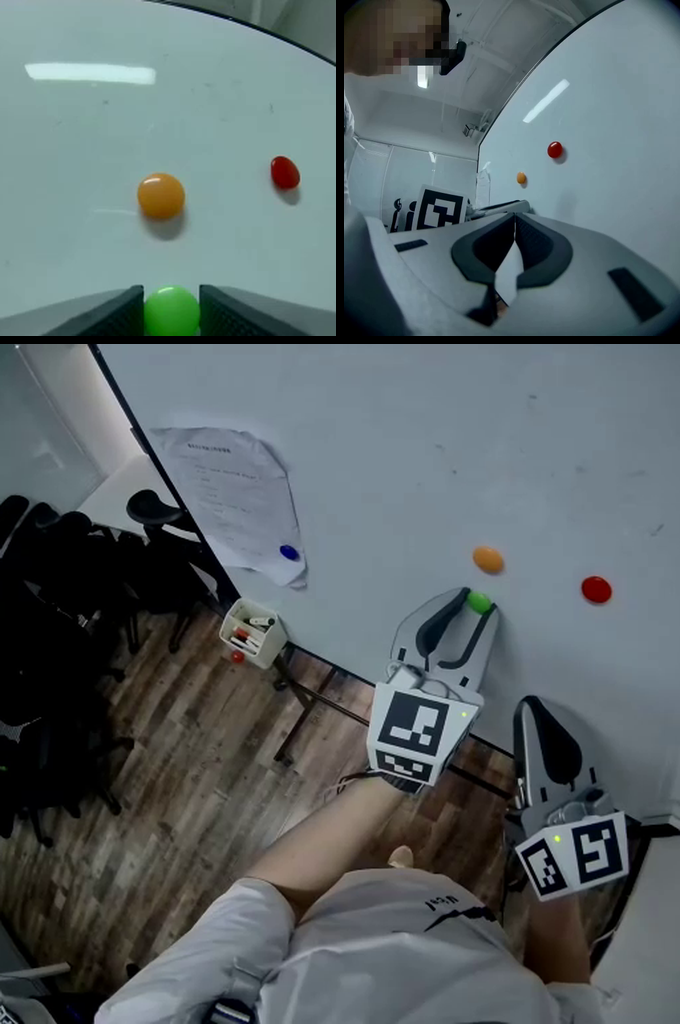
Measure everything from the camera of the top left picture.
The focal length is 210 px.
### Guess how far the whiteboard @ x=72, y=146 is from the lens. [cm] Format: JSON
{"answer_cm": 13}

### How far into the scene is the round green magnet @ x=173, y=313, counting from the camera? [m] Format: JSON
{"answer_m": 0.10}

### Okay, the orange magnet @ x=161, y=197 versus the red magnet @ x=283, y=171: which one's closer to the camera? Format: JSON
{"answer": "orange magnet"}

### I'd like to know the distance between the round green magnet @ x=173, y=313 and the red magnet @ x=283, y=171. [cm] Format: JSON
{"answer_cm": 13}

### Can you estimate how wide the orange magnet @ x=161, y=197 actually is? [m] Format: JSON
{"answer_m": 0.03}

